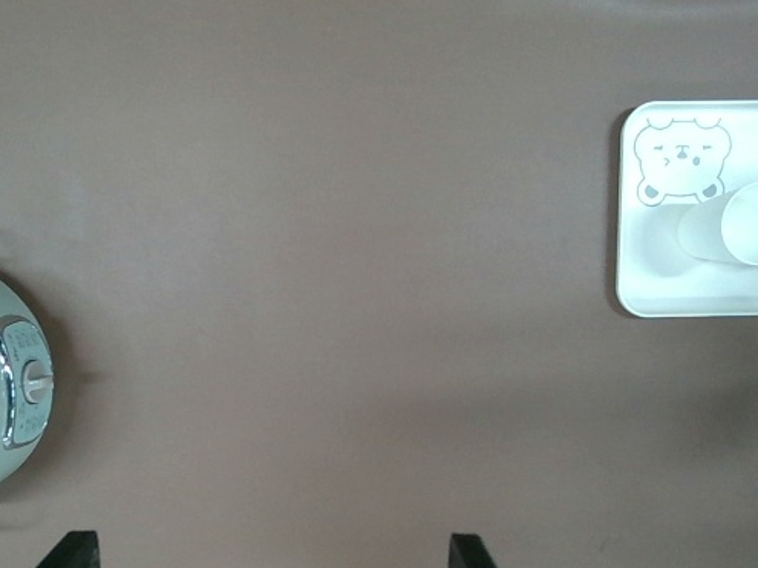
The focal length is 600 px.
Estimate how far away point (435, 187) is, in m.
0.62
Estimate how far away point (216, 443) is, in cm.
64.0
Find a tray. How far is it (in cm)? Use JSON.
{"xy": [689, 152], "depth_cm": 61.4}
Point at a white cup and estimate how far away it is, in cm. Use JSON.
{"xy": [746, 227], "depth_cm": 55.0}
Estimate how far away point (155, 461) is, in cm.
64.1
